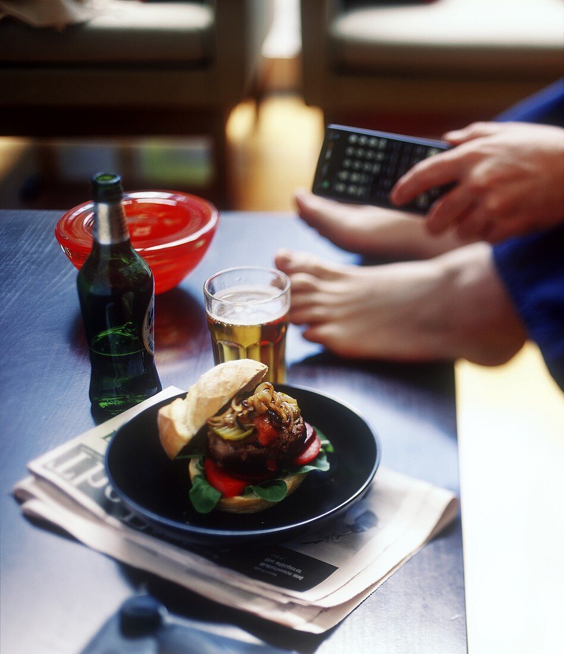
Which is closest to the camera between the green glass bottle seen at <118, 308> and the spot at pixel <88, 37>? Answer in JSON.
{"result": "green glass bottle seen at <118, 308>"}

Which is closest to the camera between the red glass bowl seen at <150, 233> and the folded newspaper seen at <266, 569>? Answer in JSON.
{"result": "folded newspaper"}

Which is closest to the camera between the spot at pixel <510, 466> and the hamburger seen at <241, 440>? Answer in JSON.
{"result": "hamburger seen at <241, 440>"}

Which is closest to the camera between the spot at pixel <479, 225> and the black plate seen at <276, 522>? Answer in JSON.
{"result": "black plate seen at <276, 522>"}

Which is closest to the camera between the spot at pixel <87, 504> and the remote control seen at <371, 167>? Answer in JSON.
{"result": "spot at pixel <87, 504>"}

